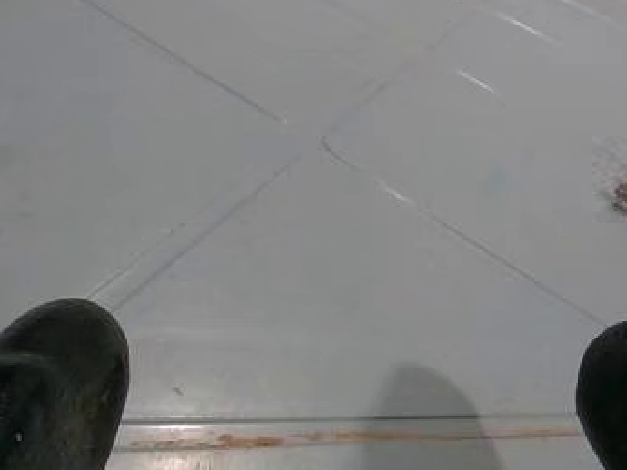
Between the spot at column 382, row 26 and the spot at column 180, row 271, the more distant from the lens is the spot at column 382, row 26.
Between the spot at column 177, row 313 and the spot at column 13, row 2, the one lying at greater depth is the spot at column 13, row 2.
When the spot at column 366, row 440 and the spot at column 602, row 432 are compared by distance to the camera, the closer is the spot at column 602, row 432.
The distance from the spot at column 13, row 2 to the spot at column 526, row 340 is 17.1 cm.
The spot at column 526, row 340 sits 15.8 cm from the camera.
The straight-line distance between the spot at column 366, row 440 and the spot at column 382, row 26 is 21.6 cm.
